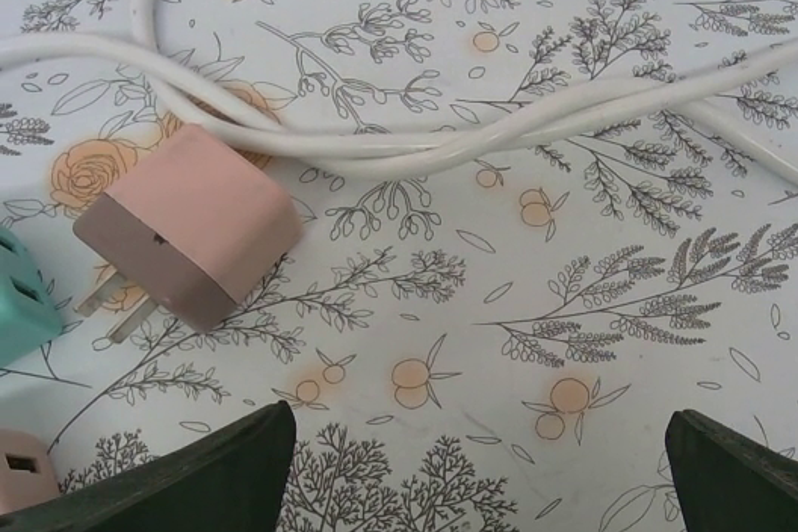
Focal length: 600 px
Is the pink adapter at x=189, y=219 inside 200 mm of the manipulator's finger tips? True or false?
True
